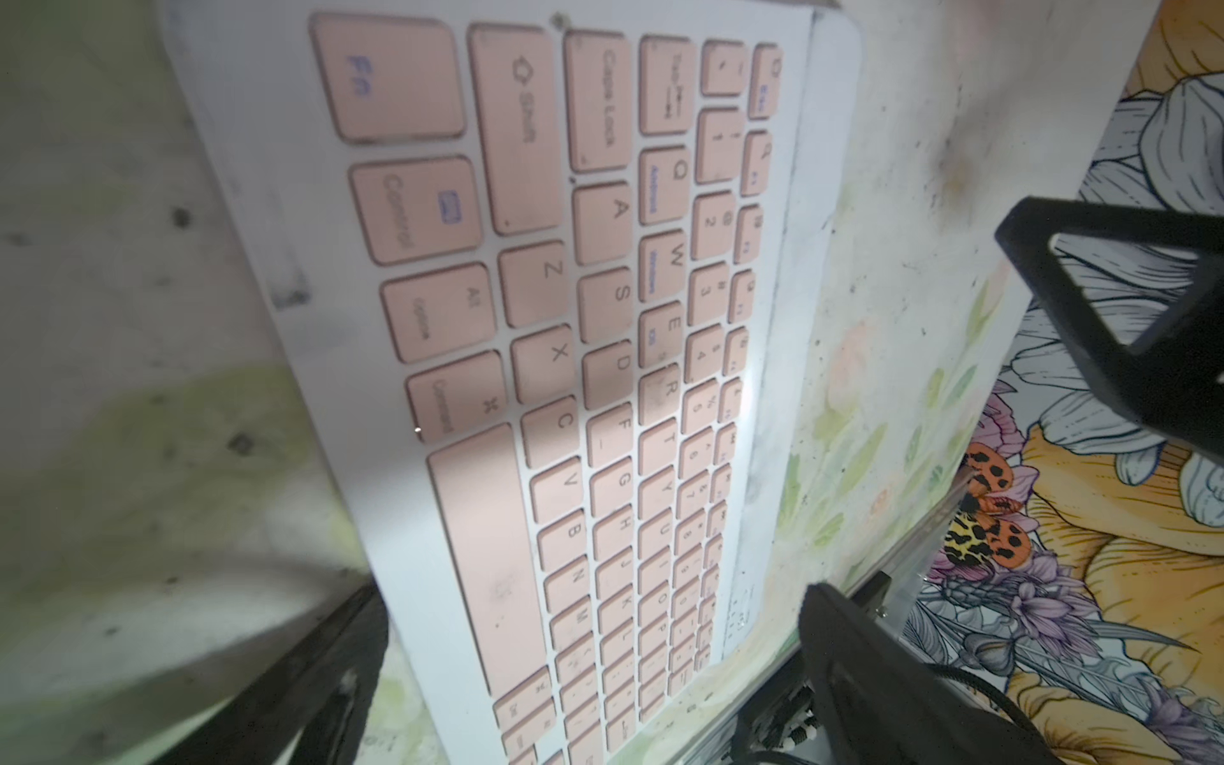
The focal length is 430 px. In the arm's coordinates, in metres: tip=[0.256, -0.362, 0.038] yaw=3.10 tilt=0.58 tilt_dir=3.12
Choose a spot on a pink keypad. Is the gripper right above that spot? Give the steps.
Pink keypad: pixel (596, 363)
Where the gripper would land: (541, 526)
Gap right in the image ~ 0.018 m
Gap up in the image ~ 0.041 m
Image right, in the arm's axes = (cos(yaw), sin(yaw)) = (cos(3.10), sin(3.10)) = (-0.999, 0.042)
Image up, in the arm's axes = (-sin(yaw), cos(yaw)) = (-0.042, -0.999)
Move = gap right * image right + gap up * image up = 0.018 * (-0.999, 0.042) + 0.041 * (-0.042, -0.999) = (-0.020, -0.040) m
Target = tip + move = (0.256, -0.362) + (-0.020, -0.040) = (0.236, -0.402) m
Length of the move = sqrt((-0.020)**2 + (-0.040)**2) = 0.045 m
Lined up (within 0.02 m)? 0.045 >= 0.02, so no
